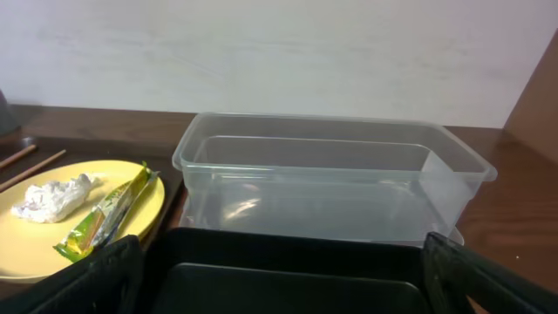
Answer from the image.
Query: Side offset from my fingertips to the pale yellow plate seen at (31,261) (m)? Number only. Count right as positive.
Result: -0.233
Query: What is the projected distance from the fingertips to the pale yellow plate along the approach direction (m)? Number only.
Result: 0.127
